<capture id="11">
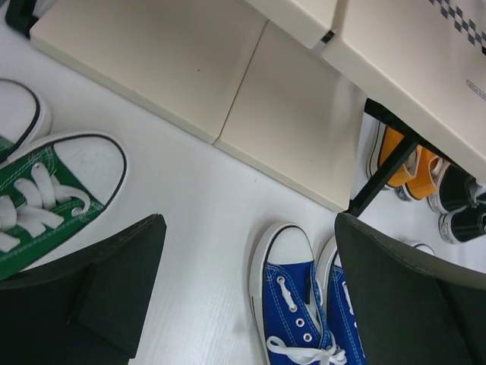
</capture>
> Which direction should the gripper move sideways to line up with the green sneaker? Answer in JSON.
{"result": "left"}
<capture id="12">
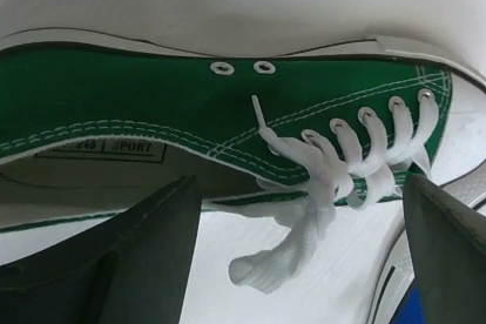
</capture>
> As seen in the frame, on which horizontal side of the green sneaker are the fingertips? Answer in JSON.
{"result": "right"}
